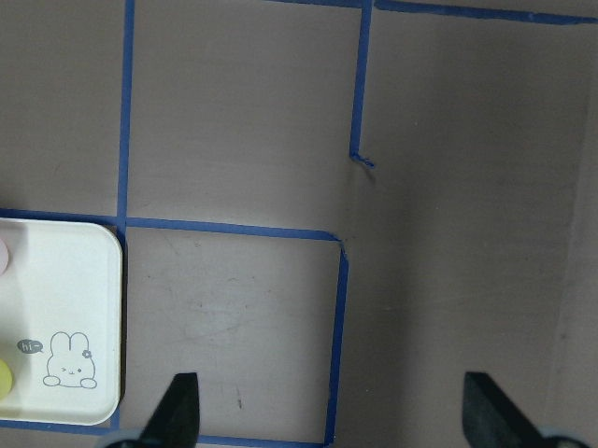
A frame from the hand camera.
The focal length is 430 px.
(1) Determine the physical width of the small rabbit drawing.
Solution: Just about 4.8 cm.
